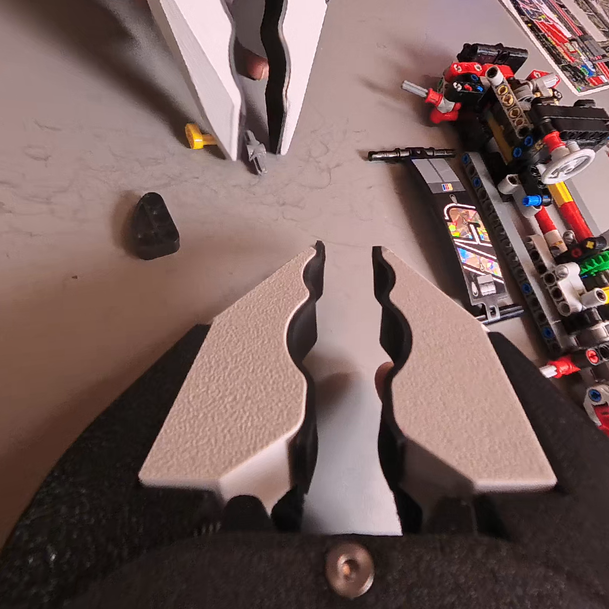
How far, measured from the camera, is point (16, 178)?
0.159m

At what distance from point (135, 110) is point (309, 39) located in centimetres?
8.1

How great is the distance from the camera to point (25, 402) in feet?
0.442

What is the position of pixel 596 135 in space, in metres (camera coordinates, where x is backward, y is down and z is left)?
(-0.184, -0.086, -0.149)

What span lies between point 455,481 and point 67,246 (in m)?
0.149

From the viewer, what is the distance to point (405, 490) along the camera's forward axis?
7.6 centimetres

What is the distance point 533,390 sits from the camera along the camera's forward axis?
0.075m

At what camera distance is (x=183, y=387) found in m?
0.084

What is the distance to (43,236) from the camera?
154mm

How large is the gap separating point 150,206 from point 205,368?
0.314ft

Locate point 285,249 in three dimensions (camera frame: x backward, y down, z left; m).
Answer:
(-0.175, -0.024, 0.006)

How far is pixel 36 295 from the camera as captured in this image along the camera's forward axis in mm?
146

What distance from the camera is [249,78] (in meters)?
0.203

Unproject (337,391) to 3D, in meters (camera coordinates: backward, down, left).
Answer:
(-0.157, 0.033, -0.014)

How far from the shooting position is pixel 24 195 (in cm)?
15.7
